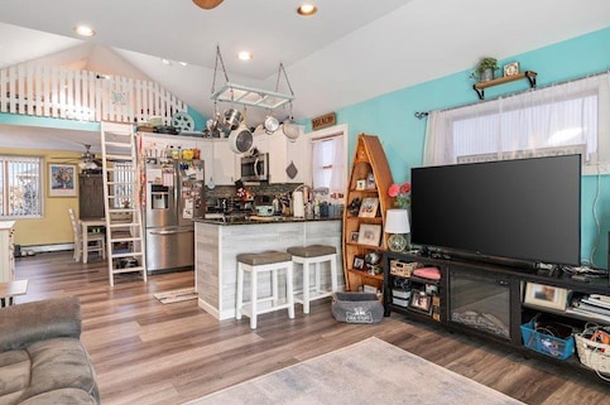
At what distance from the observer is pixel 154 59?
5.45 meters

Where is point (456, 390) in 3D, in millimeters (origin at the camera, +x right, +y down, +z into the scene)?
(963, 1206, 2337)

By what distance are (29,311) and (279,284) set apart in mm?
2440

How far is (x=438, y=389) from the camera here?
235 centimetres

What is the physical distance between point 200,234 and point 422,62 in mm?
2973

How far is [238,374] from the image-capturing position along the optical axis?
247 cm

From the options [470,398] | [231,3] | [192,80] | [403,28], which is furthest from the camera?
[192,80]

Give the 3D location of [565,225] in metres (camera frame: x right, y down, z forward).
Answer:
(1.83, 0.16, 2.61)

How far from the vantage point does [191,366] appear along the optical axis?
2560mm

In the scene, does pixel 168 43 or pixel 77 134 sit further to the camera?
pixel 77 134

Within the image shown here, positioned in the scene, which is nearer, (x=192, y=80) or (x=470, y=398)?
(x=470, y=398)

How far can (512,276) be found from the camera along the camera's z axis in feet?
8.99

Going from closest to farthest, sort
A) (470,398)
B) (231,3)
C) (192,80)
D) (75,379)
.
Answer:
(75,379), (470,398), (231,3), (192,80)

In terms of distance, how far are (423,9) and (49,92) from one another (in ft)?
18.9

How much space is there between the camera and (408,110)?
4.01m

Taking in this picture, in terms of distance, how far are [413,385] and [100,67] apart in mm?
7020

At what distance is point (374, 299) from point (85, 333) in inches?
110

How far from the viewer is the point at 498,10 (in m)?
2.83

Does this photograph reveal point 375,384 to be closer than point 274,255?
Yes

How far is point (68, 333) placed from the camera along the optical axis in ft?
6.38

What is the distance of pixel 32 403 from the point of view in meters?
1.27

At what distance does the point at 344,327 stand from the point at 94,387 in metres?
2.31

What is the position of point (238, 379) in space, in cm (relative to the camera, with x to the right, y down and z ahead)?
(-47, 122, 240)
